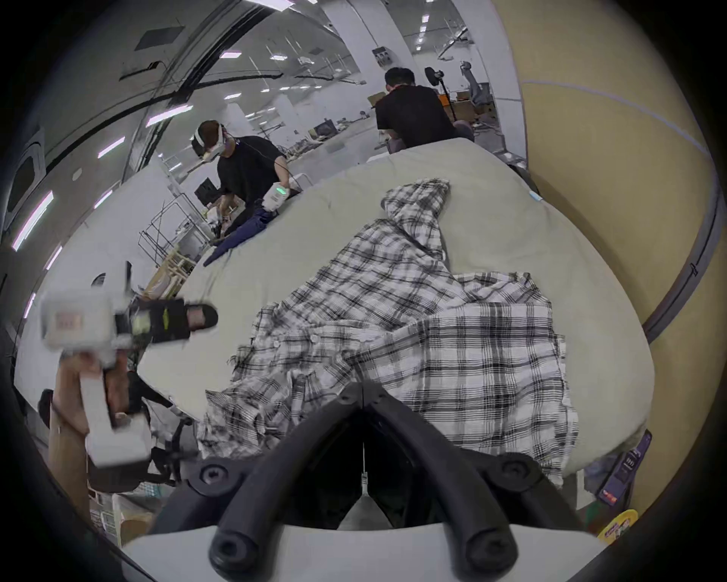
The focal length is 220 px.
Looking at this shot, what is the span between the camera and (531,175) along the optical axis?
0.79 meters

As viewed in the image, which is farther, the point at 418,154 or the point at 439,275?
the point at 418,154

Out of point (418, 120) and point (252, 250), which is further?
point (418, 120)

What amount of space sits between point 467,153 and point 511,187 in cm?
33.2

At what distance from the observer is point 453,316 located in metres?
0.21

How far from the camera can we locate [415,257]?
0.34m

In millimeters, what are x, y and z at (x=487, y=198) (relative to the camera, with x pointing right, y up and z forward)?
(295, 220, 427)

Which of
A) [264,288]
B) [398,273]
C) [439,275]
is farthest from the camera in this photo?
[264,288]

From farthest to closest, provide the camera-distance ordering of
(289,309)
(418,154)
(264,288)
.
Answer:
(418,154), (264,288), (289,309)

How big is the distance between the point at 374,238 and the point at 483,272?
0.733 ft

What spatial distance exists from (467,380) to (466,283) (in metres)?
0.15

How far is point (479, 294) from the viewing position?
0.865ft

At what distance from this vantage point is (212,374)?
1.381ft

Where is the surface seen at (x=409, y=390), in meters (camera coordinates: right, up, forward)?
(0.049, -0.106, 0.212)

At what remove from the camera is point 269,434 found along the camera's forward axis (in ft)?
0.75

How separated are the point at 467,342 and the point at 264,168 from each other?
5.048ft

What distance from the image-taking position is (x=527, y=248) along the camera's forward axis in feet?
0.96

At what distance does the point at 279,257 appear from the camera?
0.65 metres

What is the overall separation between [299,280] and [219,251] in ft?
3.09

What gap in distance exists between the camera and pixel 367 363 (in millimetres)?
245

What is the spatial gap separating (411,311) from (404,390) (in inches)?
4.07

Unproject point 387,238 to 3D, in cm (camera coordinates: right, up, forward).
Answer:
(4.7, 10.3, 40.7)
